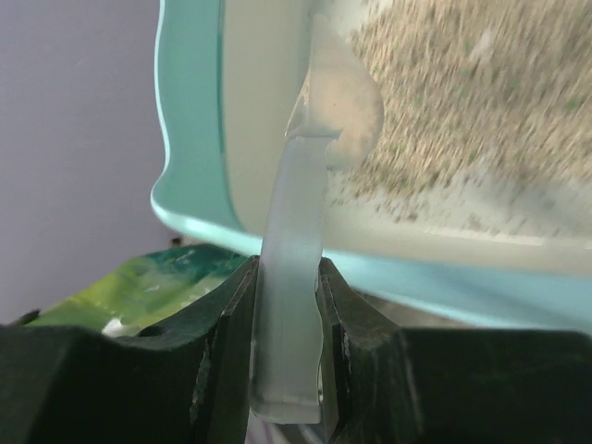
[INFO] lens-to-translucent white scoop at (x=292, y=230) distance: 14cm
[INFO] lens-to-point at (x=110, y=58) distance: 64cm
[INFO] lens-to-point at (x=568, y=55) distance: 22cm
